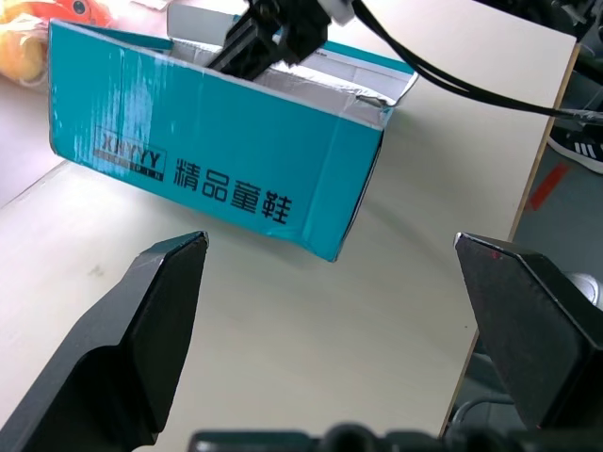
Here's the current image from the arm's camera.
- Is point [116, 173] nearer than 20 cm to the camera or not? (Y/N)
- N
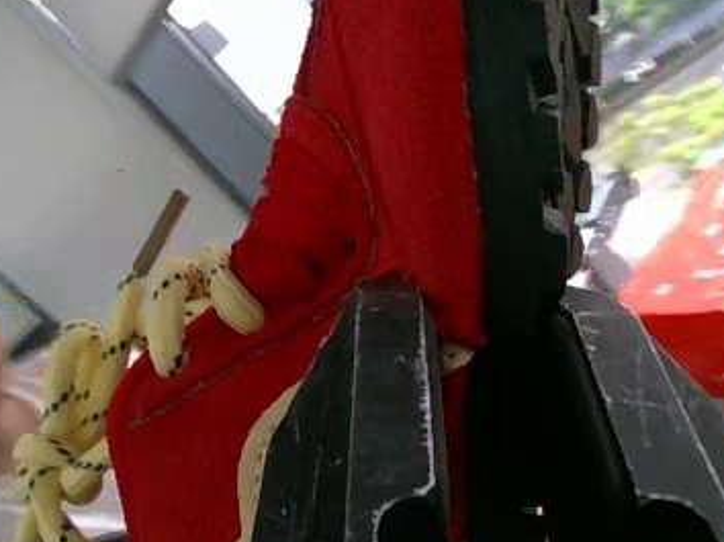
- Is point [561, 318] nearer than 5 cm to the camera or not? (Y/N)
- N
